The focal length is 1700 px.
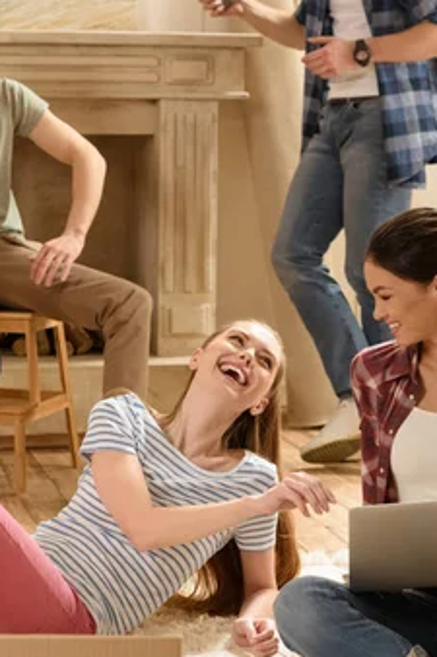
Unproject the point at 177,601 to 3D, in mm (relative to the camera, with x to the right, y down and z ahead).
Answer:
(-75, 503, 3123)

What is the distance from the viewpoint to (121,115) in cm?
515

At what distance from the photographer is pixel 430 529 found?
2.38m

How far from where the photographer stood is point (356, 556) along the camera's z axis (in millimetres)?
2476

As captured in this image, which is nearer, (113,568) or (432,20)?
(113,568)

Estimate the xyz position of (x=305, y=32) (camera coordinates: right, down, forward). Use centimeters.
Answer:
(24, -82, 477)

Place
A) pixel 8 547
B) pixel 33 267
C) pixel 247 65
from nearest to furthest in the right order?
1. pixel 8 547
2. pixel 33 267
3. pixel 247 65

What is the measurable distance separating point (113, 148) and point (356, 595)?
10.2 ft

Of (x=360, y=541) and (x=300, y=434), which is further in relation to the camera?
(x=300, y=434)

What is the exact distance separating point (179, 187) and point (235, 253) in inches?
17.5

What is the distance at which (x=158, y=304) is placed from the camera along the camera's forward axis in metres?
5.19

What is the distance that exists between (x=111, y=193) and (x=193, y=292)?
518 millimetres

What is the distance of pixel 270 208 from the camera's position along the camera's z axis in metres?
5.45

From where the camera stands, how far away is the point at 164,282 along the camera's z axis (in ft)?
17.0

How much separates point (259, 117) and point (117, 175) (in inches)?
19.3

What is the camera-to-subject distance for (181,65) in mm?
5111

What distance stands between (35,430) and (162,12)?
140cm

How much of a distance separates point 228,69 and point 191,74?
0.39ft

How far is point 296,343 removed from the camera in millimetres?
5455

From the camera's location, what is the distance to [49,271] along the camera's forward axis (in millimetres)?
4423

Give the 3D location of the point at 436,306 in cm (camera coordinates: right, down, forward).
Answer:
(33, -3, 260)

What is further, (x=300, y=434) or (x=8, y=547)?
(x=300, y=434)

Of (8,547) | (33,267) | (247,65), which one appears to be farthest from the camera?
(247,65)
